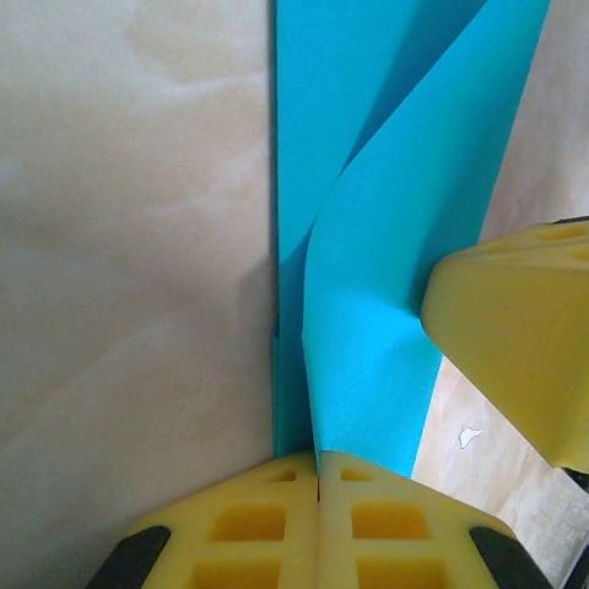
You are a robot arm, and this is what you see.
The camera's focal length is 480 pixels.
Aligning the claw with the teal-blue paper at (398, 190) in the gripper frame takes 1.4 cm to the right and 5.1 cm up.
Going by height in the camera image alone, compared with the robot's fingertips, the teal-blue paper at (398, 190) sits higher.
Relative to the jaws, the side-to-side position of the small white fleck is 4.8 cm to the right.
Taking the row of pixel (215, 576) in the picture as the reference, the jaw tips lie above it.
